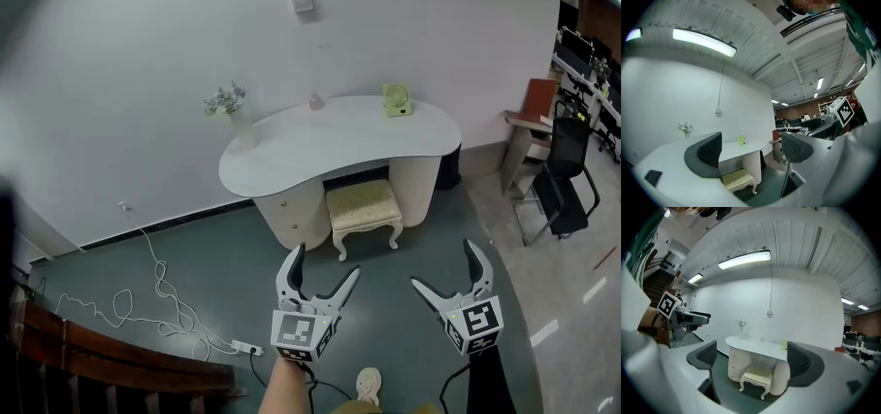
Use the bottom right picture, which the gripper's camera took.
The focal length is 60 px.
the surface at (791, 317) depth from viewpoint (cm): 103.9
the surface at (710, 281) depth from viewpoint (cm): 220.8
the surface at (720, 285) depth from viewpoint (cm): 187.8
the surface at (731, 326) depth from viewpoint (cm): 144.3
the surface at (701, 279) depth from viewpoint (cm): 228.1
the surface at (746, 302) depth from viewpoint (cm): 141.0
